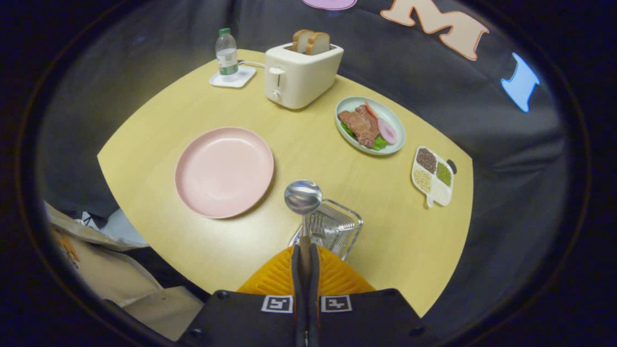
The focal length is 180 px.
Camera-to-toaster at 298,77 range? Spell it out. thirty-four centimetres
Farther one, the wooden table at 391,246 or the spot at 424,176? the spot at 424,176
Is the separation between the pink plate at 224,171 and the camera under 56 centimetres? Write 1 for yes and 0 for no. 1
How much more distant than the spot at 375,203 is the spot at 207,78? Spell it out. twelve centimetres
The toaster at 298,77 from the pink plate at 224,171, distance? Spell it out. twenty-eight centimetres
Answer this for the image: the spot at 431,96 closer to the camera than the spot at 162,204? Write 1 for yes and 0 for no. 0
